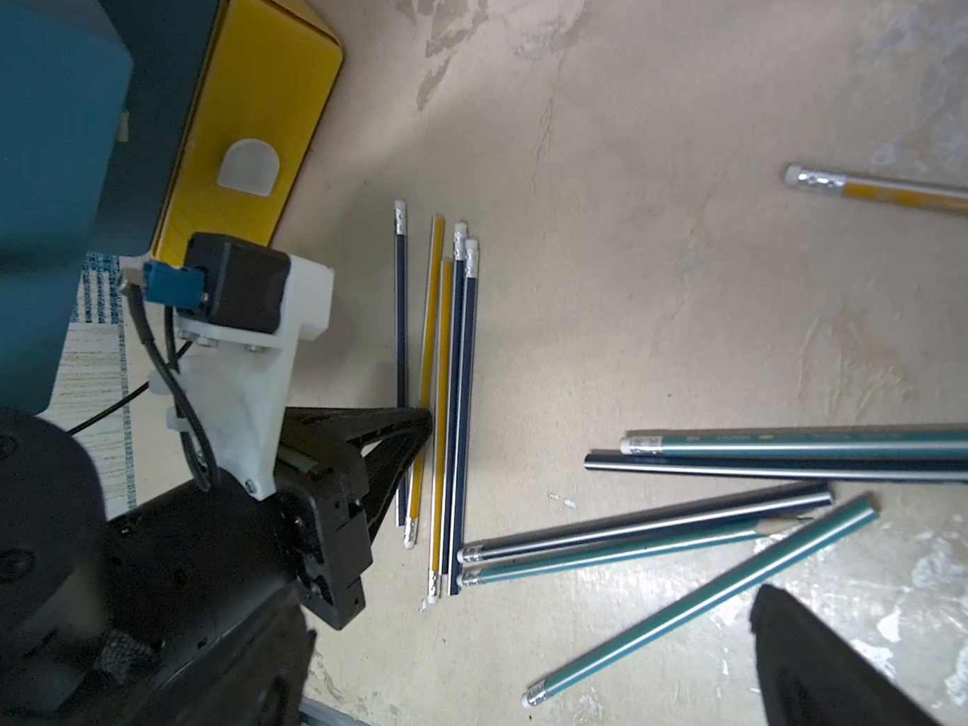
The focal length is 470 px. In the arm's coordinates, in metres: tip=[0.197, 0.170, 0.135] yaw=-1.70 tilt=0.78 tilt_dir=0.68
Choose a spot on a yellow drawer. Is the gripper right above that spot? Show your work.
Yellow drawer: pixel (272, 71)
Where the gripper would land: (705, 494)
Error right in the picture ≈ -0.249 m
Error up in the picture ≈ 0.222 m
Picture right, in the arm's axes = (cos(yaw), sin(yaw)) = (cos(-1.70), sin(-1.70)) = (-0.129, -0.992)
Picture up, in the arm's axes = (-sin(yaw), cos(yaw)) = (0.992, -0.129)
Move = error right × picture right + error up × picture up = -0.249 × (-0.129, -0.992) + 0.222 × (0.992, -0.129) = (0.252, 0.218) m
New position = tip + move = (0.197, 0.170) + (0.252, 0.218) = (0.449, 0.388) m
Distance to move = √(0.252² + 0.218²) = 0.333 m
Lined up (within 0.02 m)? 0.333 ≥ 0.02, so no
